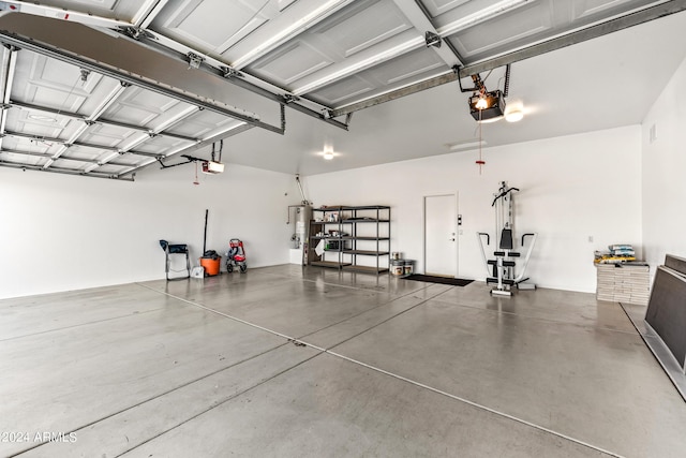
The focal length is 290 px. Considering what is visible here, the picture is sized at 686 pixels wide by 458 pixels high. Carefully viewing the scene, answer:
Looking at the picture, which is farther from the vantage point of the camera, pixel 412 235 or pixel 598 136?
pixel 412 235

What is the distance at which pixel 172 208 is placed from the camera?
7270 mm

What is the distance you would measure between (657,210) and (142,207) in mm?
9667

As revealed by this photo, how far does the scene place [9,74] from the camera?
7.20ft

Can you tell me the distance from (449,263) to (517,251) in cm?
152

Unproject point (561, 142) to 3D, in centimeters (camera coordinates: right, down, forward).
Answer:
(438, -174, 580)

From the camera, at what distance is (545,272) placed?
5.97 metres

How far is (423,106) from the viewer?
430 cm

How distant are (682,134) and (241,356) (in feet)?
18.0

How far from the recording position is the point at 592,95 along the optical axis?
4.00 meters

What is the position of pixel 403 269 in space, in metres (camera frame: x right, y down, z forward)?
(1.59, 1.07, 7.57)

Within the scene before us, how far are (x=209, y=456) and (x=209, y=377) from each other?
97cm

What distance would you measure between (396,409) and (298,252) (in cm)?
800

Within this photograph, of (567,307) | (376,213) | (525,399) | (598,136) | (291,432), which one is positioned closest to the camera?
(291,432)

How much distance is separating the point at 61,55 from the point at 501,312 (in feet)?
17.8

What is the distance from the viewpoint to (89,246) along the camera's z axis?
6082 millimetres

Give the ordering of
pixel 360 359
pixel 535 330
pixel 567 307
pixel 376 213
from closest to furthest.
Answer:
pixel 360 359, pixel 535 330, pixel 567 307, pixel 376 213

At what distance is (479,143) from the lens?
6.26 metres

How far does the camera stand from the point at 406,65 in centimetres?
252

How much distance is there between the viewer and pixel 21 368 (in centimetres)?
264

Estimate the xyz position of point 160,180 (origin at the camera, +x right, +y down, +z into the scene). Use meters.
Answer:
(-4.48, -1.18, 7.08)
